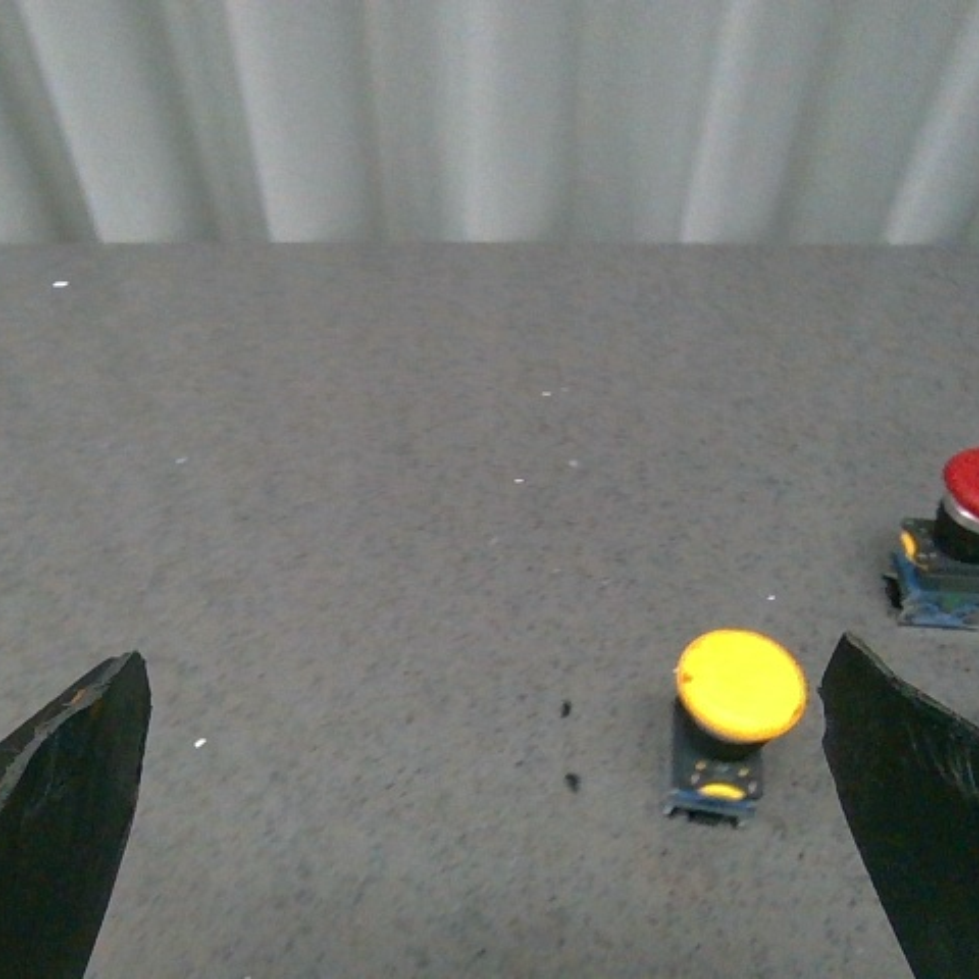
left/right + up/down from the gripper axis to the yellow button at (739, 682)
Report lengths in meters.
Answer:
Right: 0.097 m and down: 0.104 m.
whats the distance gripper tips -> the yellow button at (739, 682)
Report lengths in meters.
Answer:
0.180 m.
